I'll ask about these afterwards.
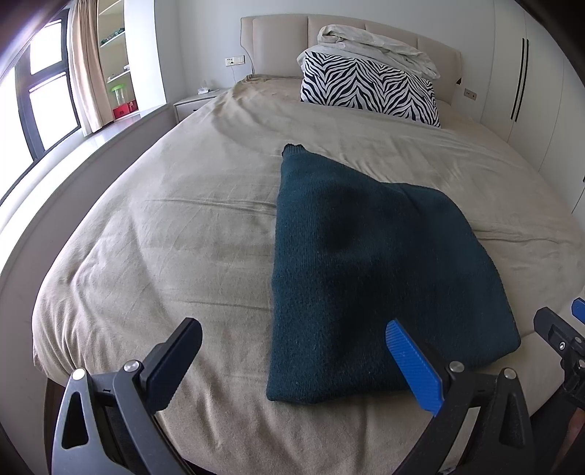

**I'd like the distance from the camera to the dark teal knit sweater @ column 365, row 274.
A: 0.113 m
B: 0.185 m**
B

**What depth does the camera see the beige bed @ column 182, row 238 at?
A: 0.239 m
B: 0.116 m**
A

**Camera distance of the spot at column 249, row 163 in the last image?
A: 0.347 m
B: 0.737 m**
A

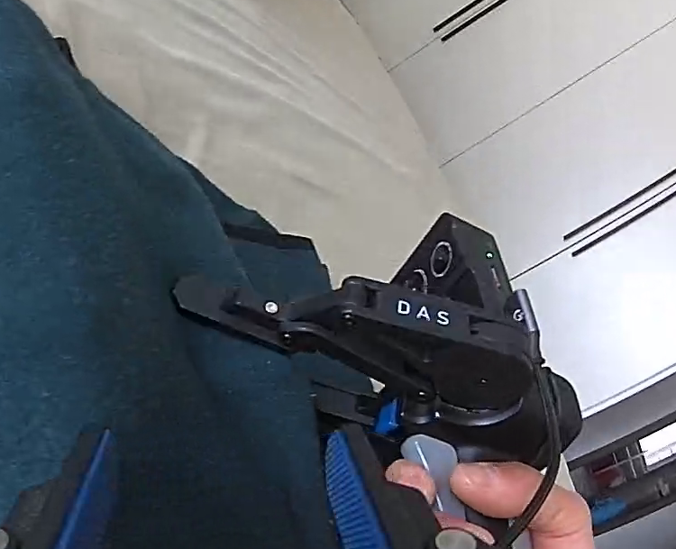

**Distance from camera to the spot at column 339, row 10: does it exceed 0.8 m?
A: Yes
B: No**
A

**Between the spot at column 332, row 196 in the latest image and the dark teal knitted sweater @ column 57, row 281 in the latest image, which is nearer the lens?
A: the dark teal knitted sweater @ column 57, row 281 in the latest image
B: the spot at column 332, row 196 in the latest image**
A

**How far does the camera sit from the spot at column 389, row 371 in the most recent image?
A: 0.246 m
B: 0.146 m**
A

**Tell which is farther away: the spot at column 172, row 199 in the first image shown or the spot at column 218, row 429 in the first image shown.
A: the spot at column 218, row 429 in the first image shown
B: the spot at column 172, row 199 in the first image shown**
B

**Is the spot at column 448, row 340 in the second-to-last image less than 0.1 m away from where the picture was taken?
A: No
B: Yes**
A

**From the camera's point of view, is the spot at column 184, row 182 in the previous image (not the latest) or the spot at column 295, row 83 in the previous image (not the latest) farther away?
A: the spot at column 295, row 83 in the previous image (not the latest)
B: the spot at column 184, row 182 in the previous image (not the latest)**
A

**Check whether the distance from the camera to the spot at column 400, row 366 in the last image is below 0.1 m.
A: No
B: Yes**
A

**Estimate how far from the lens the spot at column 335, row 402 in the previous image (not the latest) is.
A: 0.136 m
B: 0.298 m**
A

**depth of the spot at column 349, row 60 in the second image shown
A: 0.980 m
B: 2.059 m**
A

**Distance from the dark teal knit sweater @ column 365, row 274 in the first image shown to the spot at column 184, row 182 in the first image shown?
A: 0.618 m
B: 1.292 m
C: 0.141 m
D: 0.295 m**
D

